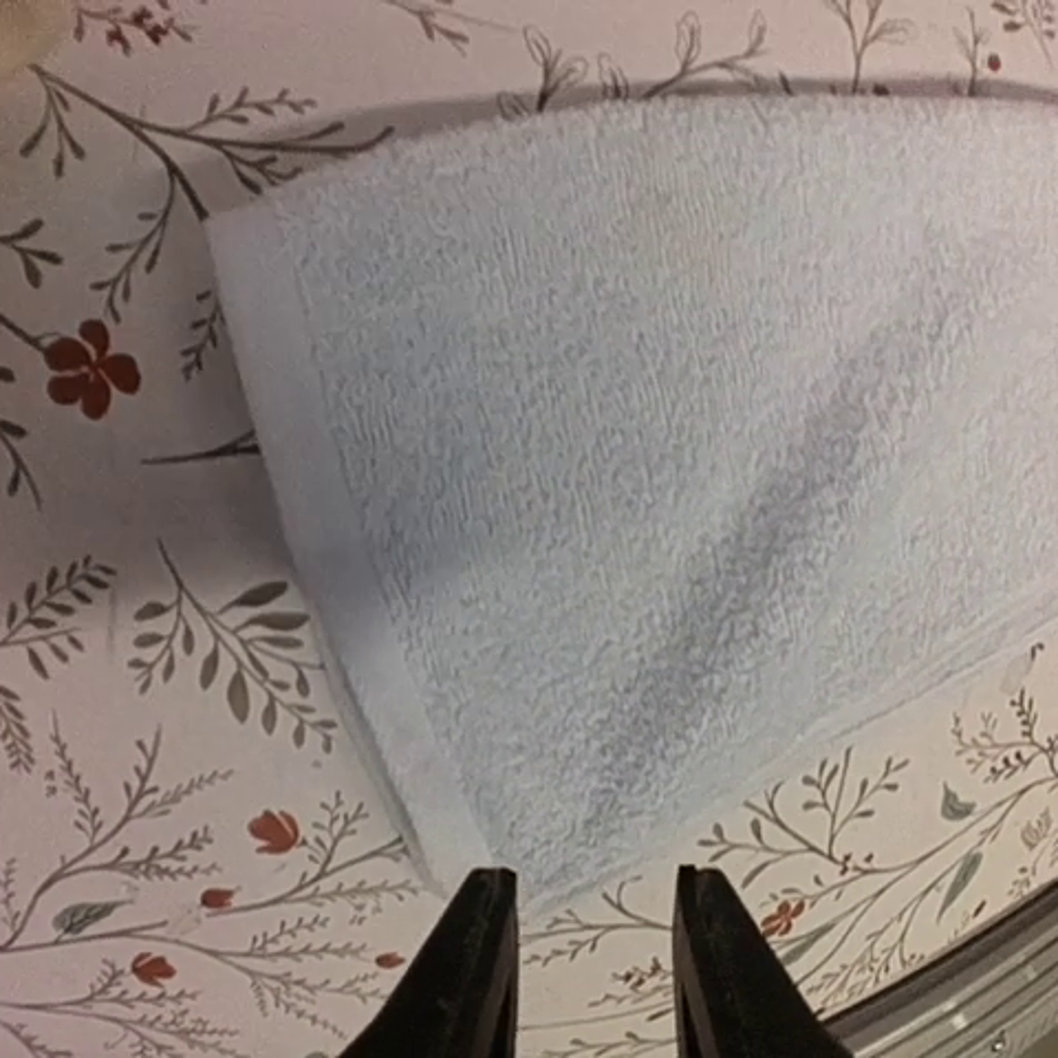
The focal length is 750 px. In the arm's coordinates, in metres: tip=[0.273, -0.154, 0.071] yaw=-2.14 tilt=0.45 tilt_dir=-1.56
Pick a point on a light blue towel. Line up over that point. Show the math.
Light blue towel: pixel (693, 424)
Where the gripper would land: (485, 715)
Offset right in the picture ≈ 0.048 m
Offset up in the picture ≈ 0.057 m
Picture right, in the arm's axes = (cos(yaw), sin(yaw)) = (cos(-2.14), sin(-2.14)) = (-0.539, -0.842)
Picture up, in the arm's axes = (-sin(yaw), cos(yaw)) = (0.842, -0.539)
Move = offset right · picture right + offset up · picture up = 0.048 · (-0.539, -0.842) + 0.057 · (0.842, -0.539) = (0.022, -0.071) m
New position = tip + move = (0.273, -0.154) + (0.022, -0.071) = (0.295, -0.225) m
Distance to move = √(0.022² + (-0.071)²) = 0.074 m
Lined up already (within 0.02 m)? 0.074 ≥ 0.02, so no
